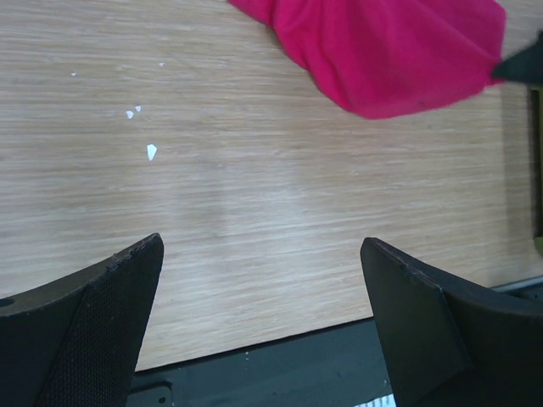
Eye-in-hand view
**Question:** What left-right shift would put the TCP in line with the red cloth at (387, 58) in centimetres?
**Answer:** To be in line with the red cloth, the fingertips should slide 11.7 cm right.

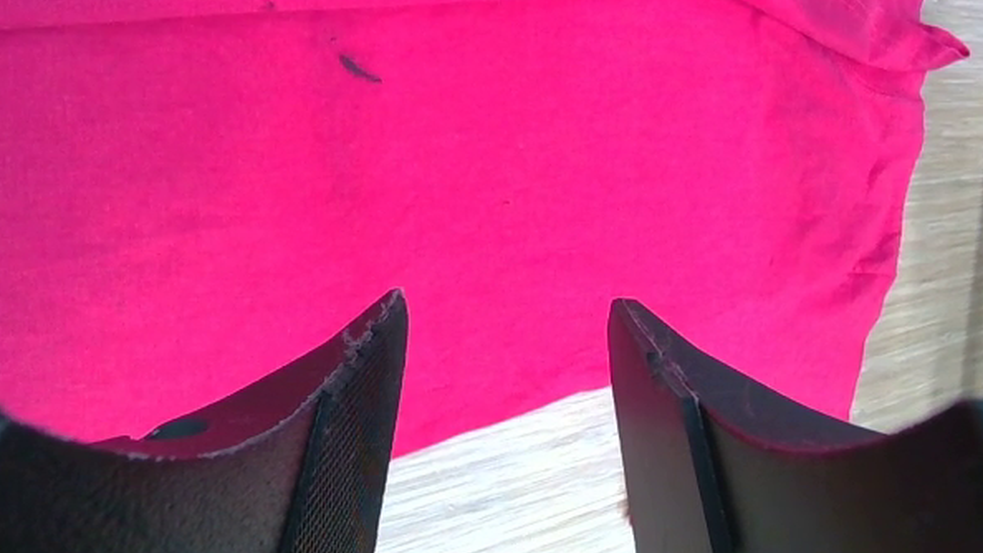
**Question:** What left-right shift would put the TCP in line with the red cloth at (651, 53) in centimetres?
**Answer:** To be in line with the red cloth, the fingertips should slide 6.8 cm right.

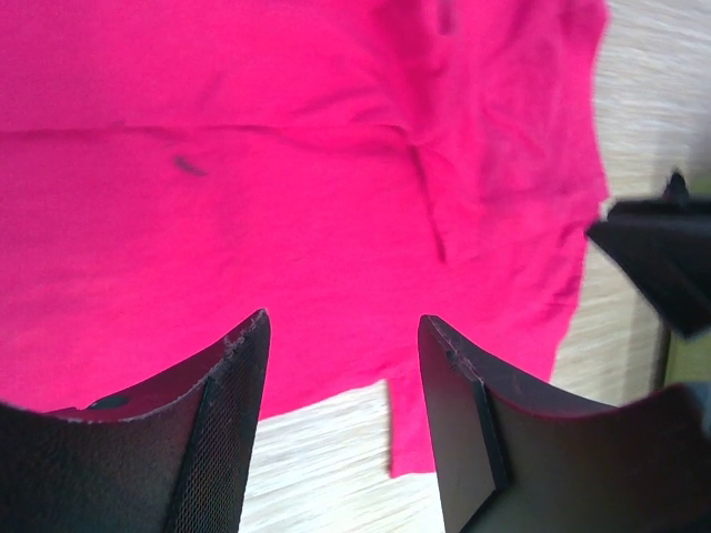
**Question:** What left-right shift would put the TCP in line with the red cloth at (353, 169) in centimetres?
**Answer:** To be in line with the red cloth, the fingertips should slide 0.3 cm right.

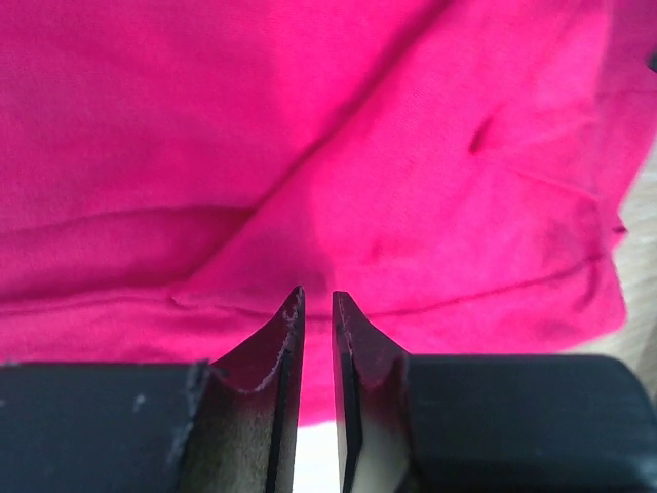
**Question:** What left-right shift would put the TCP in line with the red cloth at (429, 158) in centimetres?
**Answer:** To be in line with the red cloth, the fingertips should slide 4.0 cm right.

